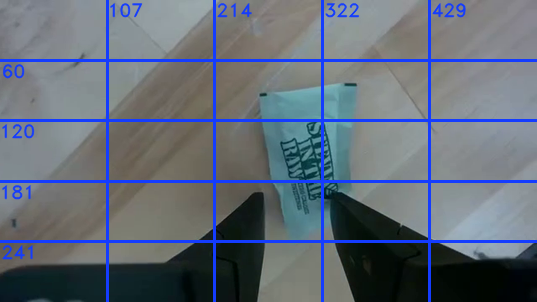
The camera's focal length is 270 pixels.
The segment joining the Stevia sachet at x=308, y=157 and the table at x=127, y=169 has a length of 68 millimetres.
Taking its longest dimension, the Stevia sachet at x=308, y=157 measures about 59 millimetres.
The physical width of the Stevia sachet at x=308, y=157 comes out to 32 millimetres.
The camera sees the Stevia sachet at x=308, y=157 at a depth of 104 millimetres.
